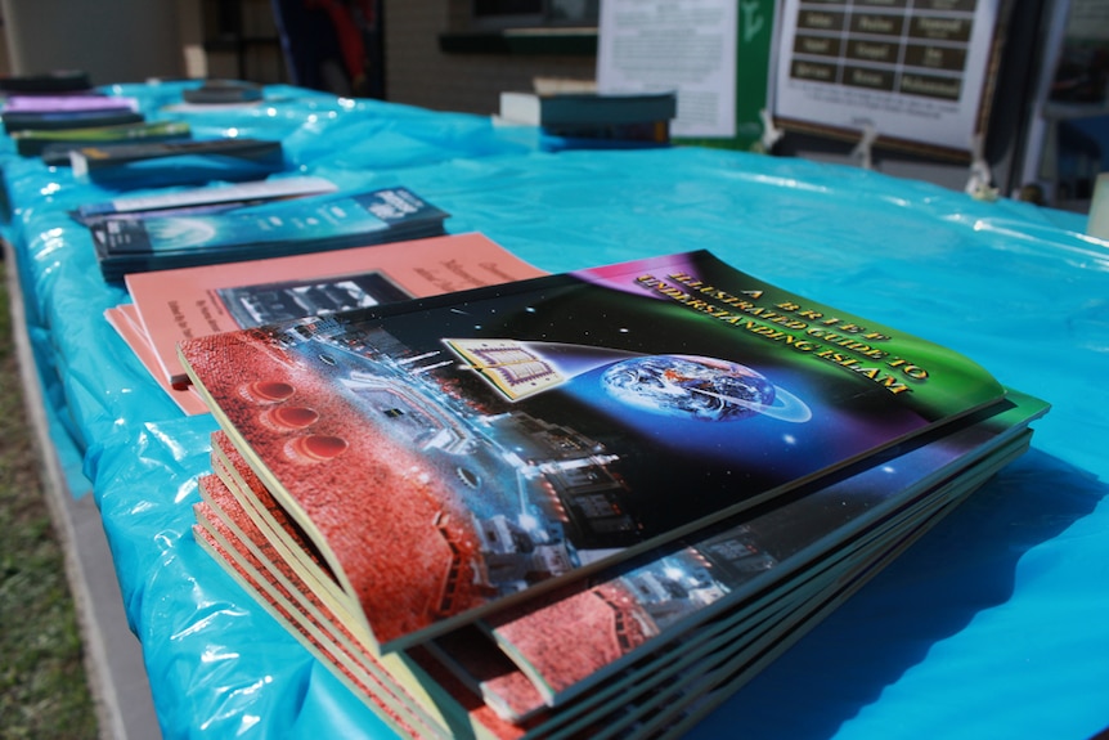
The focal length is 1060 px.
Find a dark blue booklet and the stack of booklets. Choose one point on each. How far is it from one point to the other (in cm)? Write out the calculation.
Dark blue booklet: at (261, 231), depth ≈ 57.7 cm
Stack of booklets: at (290, 290), depth ≈ 49.0 cm
Offset in the image plane ≈ 5.4 cm
Depth offset = 57.7 - 49.0 = 8.7 cm
Distance = sqrt(offset in the image plane^2 + depth offset^2) = sqrt(5.4^2 + 8.7^2) = 10.2 cm
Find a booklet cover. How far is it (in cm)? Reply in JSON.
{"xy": [561, 425], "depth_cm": 32.2}
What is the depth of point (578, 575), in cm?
27.7
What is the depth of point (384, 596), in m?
0.263
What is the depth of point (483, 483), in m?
0.296
